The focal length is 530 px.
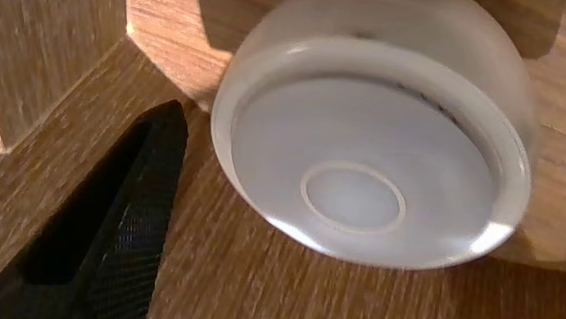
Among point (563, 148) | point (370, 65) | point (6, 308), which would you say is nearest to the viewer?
point (6, 308)

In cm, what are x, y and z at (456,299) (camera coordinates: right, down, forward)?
(6.8, 5.4, 20.4)

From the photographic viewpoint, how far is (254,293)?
0.19 metres

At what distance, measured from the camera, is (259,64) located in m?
0.11

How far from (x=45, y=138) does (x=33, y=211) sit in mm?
22

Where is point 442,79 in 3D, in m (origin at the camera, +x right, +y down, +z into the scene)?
(0.031, -0.015, 0.100)

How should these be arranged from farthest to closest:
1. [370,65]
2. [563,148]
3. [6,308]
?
[563,148] > [370,65] > [6,308]

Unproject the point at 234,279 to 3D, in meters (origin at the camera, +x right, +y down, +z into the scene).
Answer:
(-0.016, 0.041, 0.189)

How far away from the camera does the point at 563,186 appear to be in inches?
6.93

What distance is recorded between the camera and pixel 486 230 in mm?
121

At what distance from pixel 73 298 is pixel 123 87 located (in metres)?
0.13

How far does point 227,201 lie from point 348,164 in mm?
93

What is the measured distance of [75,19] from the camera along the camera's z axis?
0.521ft

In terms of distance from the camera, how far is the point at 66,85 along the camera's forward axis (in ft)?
0.56

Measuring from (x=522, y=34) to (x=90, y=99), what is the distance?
13.6 cm

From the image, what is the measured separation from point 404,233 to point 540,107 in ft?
0.22

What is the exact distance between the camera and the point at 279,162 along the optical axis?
0.12m

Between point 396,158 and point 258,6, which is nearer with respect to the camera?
point 396,158

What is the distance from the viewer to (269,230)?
0.667 ft

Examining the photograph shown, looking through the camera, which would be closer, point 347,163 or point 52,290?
point 52,290

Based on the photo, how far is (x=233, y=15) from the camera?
0.562 ft

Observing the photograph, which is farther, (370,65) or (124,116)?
(124,116)

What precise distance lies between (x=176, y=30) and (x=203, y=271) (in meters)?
0.08
